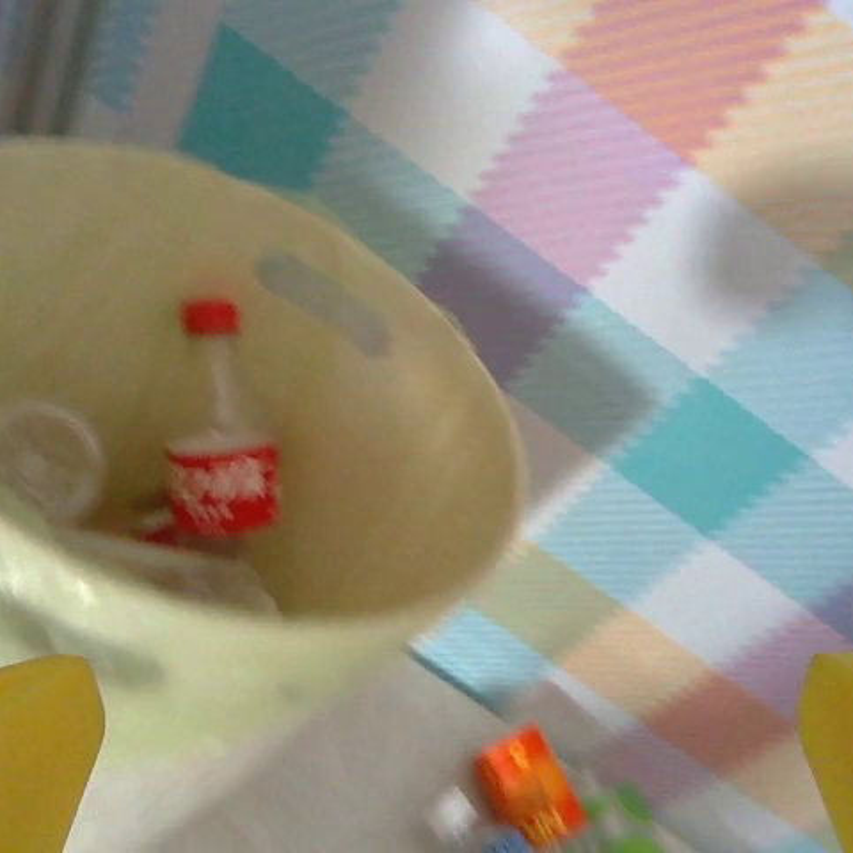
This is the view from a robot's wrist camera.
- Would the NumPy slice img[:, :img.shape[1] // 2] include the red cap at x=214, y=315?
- yes
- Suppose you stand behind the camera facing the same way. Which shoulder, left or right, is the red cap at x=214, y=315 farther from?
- right
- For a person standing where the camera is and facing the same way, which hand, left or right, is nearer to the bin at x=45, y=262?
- left
